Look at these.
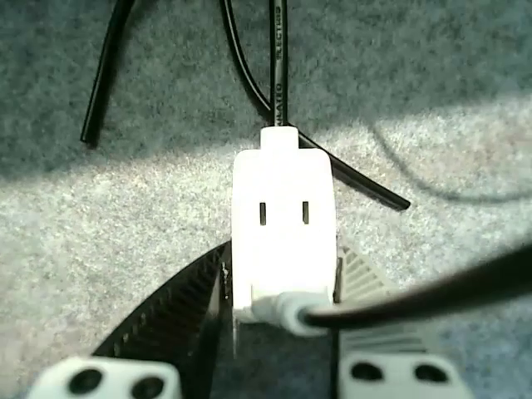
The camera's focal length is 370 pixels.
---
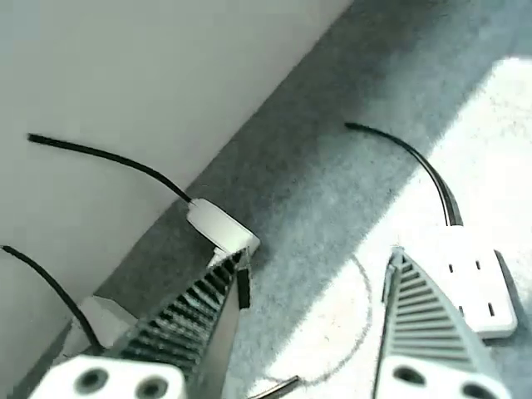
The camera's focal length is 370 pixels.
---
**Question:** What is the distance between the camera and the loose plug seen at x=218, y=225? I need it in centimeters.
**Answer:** 25.1 cm

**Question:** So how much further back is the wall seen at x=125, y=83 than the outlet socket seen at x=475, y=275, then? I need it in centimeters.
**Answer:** 8.5 cm

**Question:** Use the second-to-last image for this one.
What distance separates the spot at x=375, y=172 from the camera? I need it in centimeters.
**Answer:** 11.7 cm

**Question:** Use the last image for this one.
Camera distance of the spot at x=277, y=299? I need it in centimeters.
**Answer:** 24.1 cm

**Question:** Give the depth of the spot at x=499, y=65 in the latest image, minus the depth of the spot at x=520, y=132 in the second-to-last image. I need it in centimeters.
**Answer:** 13.7 cm

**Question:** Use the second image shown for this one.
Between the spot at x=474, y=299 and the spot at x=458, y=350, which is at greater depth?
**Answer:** The spot at x=474, y=299

